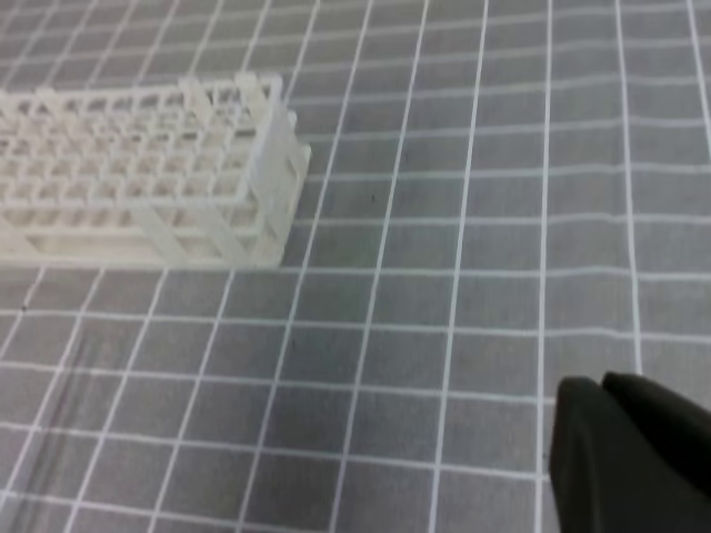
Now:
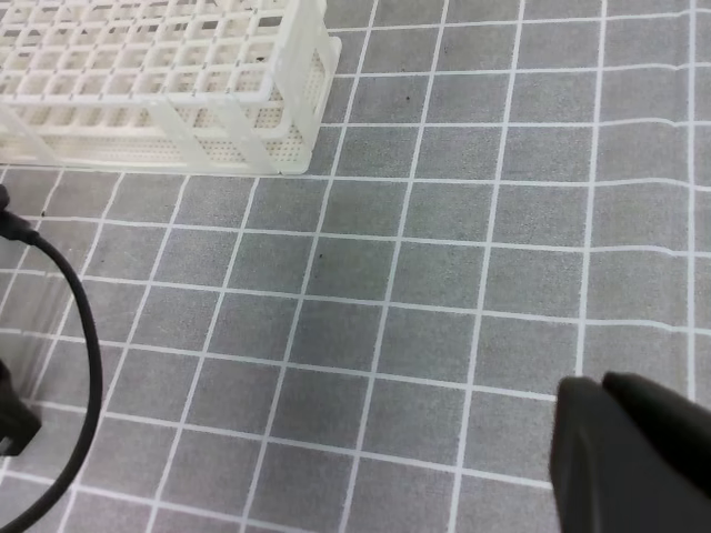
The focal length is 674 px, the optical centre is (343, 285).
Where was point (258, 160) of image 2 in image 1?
[233, 255]
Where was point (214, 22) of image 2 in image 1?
[195, 134]
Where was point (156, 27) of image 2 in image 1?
[139, 138]
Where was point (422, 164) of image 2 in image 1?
[388, 257]
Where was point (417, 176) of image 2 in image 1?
[383, 267]
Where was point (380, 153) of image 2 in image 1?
[348, 248]
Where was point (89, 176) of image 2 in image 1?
[71, 272]
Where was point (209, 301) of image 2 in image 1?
[185, 389]
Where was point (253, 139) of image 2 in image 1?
[230, 236]
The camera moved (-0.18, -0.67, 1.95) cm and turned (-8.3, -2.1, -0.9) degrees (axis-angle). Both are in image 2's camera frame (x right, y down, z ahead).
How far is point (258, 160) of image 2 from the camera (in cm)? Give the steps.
In image 1: (233, 255)
Lens distortion: small
Without the rotation = (233, 255) rotated by (8.3, 2.1, 0.9) degrees = (258, 155)
Parallax in y = 155 - 160 = -5 px, too small to triangulate
Depth by eye: about 38.3 cm
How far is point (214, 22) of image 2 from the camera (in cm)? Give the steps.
In image 1: (195, 134)
Lens distortion: small
Without the rotation = (195, 134) rotated by (8.3, 2.1, 0.9) degrees = (218, 27)
Parallax in y = 27 - 22 = 5 px, too small to triangulate
Depth by eye: about 37.9 cm
